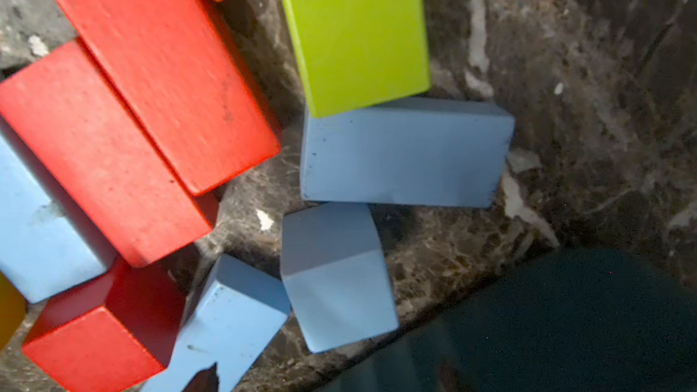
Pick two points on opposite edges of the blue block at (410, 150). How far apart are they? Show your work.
Physical span ≈ 6.1 cm
Opposite edges: (302, 146), (506, 155)
Apparent span = √((506 - 302)² + (155 - 146)²) = 204 px
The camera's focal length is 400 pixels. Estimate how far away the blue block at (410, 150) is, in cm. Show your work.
Distance from the camera = focal length · physical span / apparent span = 400 · 6.1 / 204 = 12.0 cm
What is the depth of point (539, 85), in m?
0.128
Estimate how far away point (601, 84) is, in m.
0.130
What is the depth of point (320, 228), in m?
0.128
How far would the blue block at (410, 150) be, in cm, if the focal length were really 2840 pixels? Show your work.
Distance from the camera = focal length · physical span / apparent span = 2840 · 6.1 / 204 = 84.9 cm
